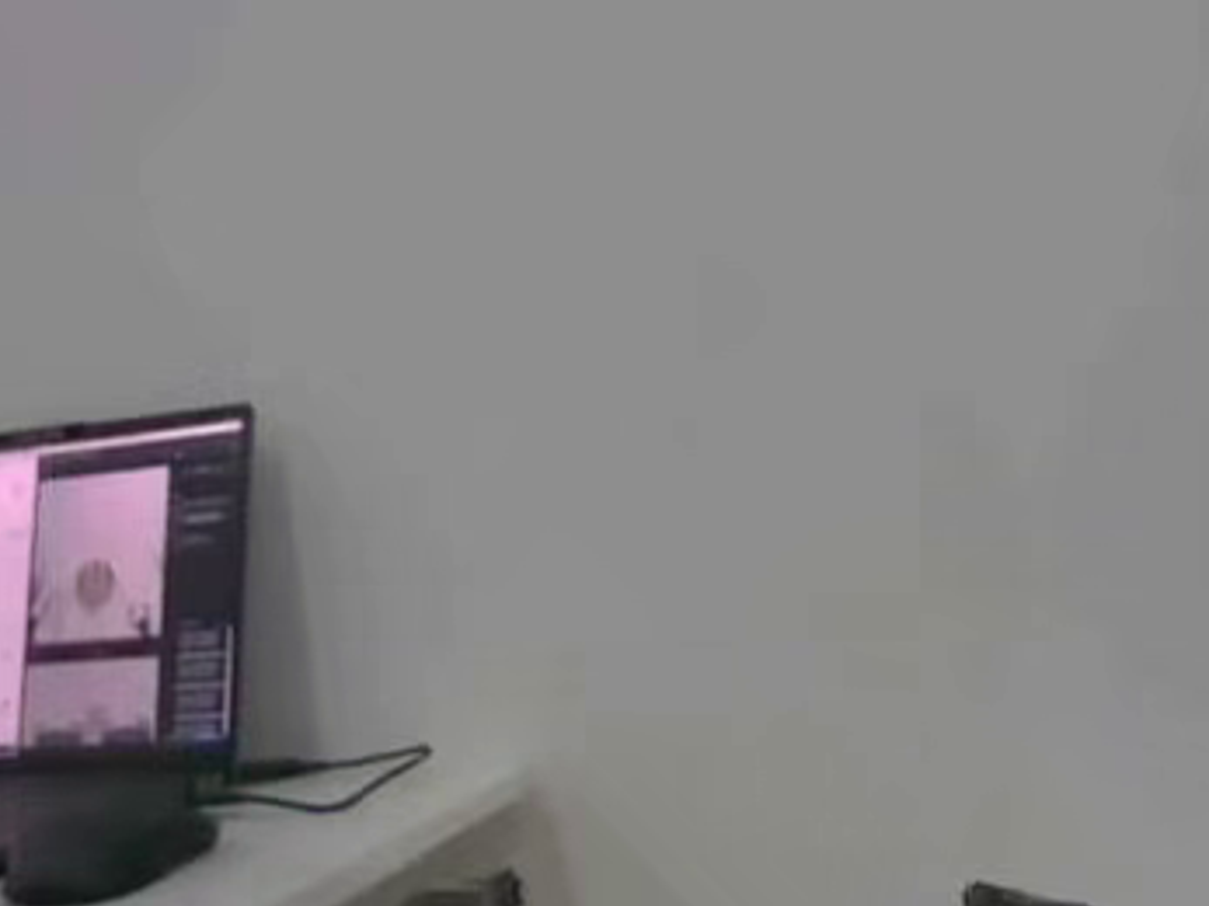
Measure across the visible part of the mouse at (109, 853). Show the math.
Actual size ≈ 9.5 cm
Opposite edges: (8, 870), (218, 835)
Apparent size = √((218 − 8)² + (870 − 835)²) = 213 px
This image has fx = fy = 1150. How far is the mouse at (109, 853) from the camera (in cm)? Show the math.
Depth = focal length × actual size ÷ apparent size = 1150 × 9.5 ÷ 213 = 51.3 cm
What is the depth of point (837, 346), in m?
0.682
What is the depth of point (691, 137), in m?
0.700
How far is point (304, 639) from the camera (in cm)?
78.8
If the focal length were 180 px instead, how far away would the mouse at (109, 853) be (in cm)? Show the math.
Depth = focal length × actual size ÷ apparent size = 180 × 9.5 ÷ 213 = 8.0 cm
